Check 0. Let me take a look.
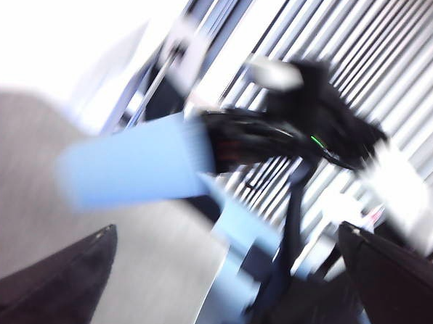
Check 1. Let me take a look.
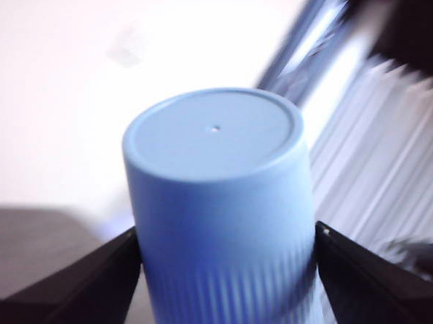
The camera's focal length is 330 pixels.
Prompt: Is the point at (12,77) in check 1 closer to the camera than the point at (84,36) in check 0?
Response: yes

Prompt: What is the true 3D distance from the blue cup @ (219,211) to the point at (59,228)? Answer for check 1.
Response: 90.4 cm

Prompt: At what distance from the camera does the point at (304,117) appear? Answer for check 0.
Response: 36.2 cm

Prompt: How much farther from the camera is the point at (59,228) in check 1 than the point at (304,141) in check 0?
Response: 51.6 cm

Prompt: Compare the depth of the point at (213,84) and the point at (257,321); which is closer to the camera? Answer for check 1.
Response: the point at (257,321)

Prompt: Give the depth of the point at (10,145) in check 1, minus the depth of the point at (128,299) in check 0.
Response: 10.2 cm

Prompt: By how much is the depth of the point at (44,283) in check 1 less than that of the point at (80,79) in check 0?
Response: 108.1 cm

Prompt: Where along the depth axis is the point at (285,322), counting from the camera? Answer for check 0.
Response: 56.7 cm

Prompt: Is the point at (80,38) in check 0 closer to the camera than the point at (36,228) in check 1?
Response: no

